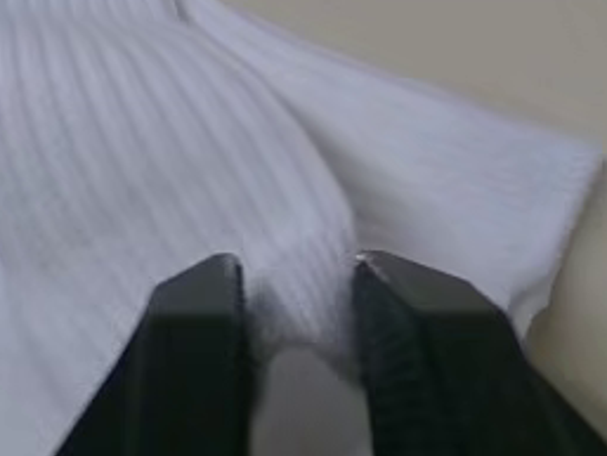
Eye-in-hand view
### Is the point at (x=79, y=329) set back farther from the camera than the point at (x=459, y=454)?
yes

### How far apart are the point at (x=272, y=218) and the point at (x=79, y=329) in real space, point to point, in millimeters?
30 mm

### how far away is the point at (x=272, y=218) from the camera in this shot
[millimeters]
114 mm

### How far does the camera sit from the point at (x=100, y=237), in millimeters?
122 mm

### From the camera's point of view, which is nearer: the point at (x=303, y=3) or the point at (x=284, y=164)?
the point at (x=284, y=164)

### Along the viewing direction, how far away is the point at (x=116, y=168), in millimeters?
125 mm

